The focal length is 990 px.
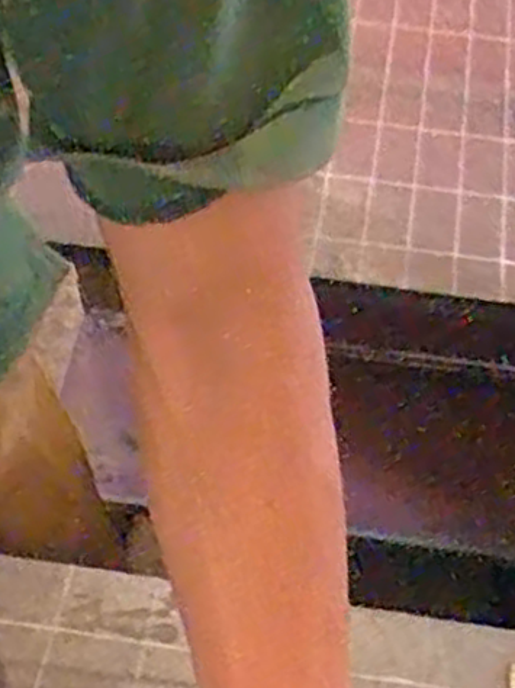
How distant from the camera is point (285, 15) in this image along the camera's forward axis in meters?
0.271

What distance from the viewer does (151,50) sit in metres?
0.254

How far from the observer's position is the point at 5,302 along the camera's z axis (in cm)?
59.0

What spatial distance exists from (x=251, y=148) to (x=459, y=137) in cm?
56.0

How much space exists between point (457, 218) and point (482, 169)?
0.059 m

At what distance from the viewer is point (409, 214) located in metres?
0.738

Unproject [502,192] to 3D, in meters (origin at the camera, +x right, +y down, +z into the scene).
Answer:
(0.185, -0.113, 0.750)

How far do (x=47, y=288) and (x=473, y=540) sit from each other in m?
0.352

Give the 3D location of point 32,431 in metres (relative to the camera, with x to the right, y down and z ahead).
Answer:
(-0.150, 0.059, 0.662)

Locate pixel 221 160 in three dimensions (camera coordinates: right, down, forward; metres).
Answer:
(-0.009, -0.048, 0.268)

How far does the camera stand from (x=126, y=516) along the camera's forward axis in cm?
64.4

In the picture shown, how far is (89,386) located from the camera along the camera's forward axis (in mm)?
668

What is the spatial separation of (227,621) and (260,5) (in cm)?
20.4

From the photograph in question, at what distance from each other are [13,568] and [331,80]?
1.345 feet

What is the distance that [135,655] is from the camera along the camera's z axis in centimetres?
55.5

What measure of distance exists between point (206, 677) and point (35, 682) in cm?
22.0

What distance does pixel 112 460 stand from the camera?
2.152 ft

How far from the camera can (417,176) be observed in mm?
763
